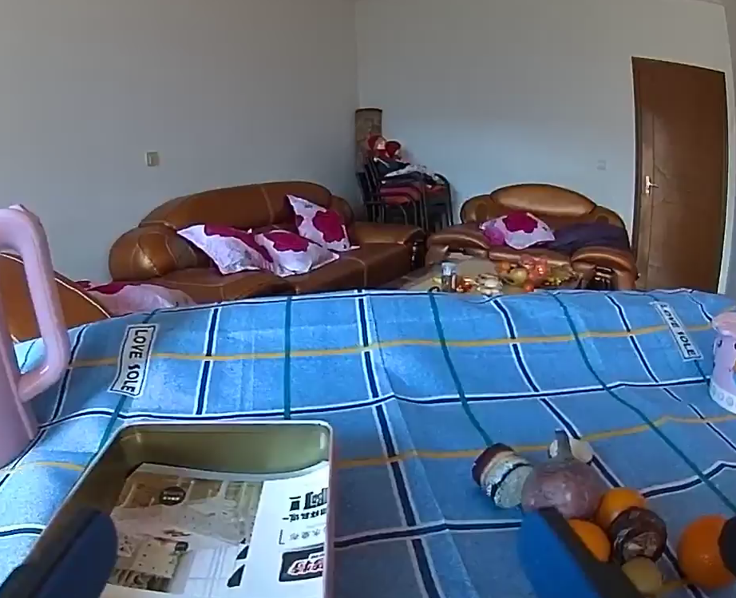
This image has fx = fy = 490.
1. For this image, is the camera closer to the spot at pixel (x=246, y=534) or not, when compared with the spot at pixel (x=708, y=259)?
yep
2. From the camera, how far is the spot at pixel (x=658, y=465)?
Its depth is about 31 centimeters.
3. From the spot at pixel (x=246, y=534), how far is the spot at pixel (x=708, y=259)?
457 centimeters or so.
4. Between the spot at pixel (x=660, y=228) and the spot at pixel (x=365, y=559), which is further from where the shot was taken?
Farther: the spot at pixel (x=660, y=228)
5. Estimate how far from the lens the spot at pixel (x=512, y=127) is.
Looks like 404 centimeters.
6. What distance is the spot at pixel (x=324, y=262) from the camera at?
It's about 279 centimeters away.
